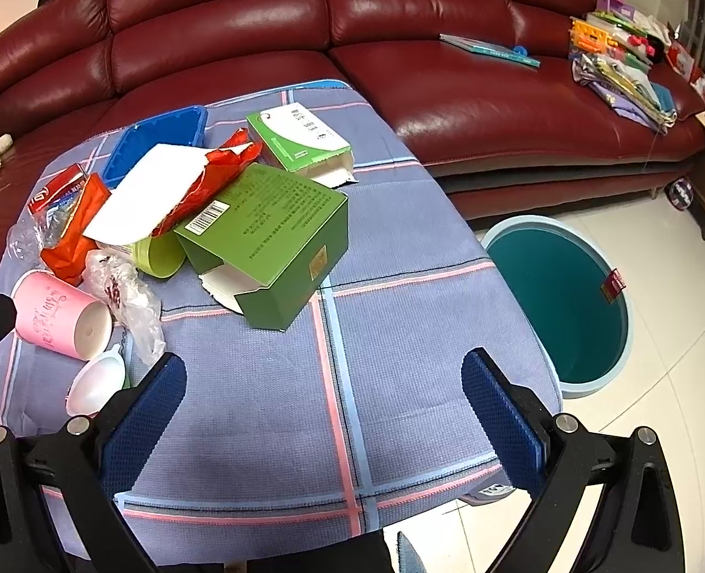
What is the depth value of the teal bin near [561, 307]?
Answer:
approx. 17.0 in
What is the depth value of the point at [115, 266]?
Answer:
approx. 9.2 in
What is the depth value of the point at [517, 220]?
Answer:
approx. 15.1 in
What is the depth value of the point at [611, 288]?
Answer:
approx. 13.6 in
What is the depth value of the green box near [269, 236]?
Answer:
approx. 8.5 in
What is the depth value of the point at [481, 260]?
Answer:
approx. 11.3 in
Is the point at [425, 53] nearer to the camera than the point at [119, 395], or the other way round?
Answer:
the point at [119, 395]
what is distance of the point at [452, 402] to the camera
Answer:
approx. 8.6 in
